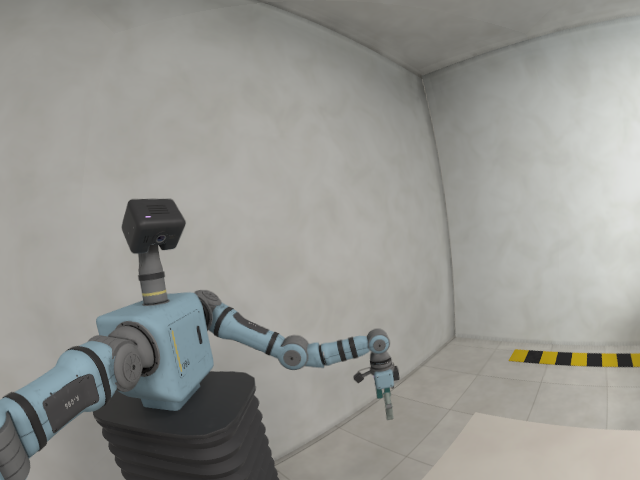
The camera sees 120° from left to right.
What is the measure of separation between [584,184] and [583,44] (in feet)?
4.744

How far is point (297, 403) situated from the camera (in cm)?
177.5

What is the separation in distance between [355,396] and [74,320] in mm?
1963

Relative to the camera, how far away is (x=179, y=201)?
1393 millimetres

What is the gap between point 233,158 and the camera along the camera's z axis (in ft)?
5.272

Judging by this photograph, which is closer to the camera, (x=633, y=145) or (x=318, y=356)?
(x=318, y=356)

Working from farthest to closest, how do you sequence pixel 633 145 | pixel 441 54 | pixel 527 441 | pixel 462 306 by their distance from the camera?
1. pixel 462 306
2. pixel 441 54
3. pixel 633 145
4. pixel 527 441

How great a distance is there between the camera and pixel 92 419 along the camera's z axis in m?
0.972

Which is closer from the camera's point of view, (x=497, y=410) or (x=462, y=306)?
(x=497, y=410)

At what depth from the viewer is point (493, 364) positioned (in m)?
2.409

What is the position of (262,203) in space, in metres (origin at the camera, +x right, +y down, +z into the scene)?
(-0.330, -0.209, 1.720)

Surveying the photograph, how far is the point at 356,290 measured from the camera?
7.228ft

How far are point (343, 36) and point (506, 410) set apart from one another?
3.360 meters

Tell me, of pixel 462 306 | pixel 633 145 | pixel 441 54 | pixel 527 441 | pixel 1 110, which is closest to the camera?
pixel 527 441

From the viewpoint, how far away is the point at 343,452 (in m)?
1.648

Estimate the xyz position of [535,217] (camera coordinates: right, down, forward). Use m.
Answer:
(2.147, -0.224, 2.509)

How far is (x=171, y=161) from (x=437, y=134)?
2924mm

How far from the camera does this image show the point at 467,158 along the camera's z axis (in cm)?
299.2

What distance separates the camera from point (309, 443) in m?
1.785

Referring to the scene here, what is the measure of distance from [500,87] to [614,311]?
2563 millimetres

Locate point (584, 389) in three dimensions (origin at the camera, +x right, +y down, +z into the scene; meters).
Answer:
(2.044, 1.155, 1.520)

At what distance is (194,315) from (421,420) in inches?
76.22

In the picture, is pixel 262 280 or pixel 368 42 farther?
pixel 368 42
